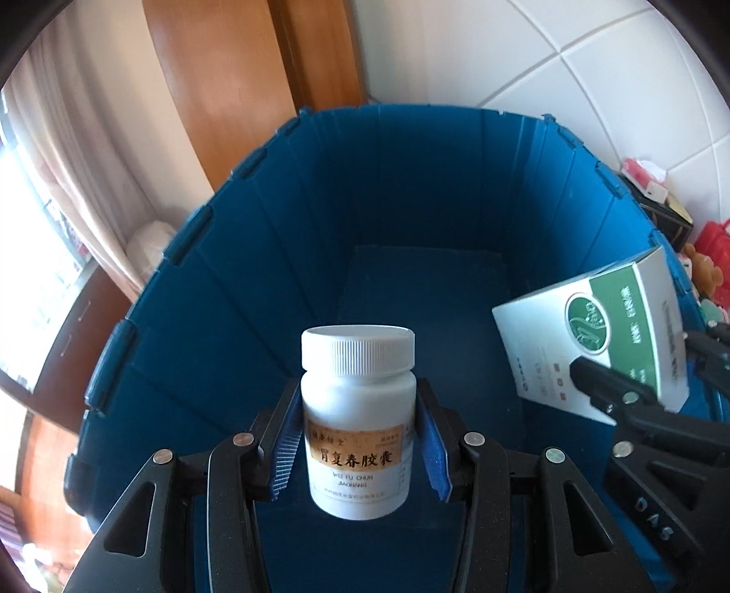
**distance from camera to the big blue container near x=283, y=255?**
314 millimeters

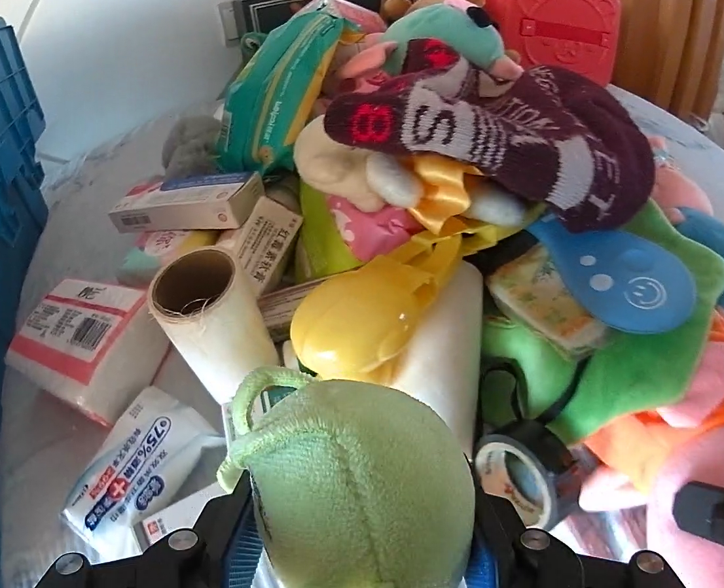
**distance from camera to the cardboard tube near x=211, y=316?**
152 millimeters

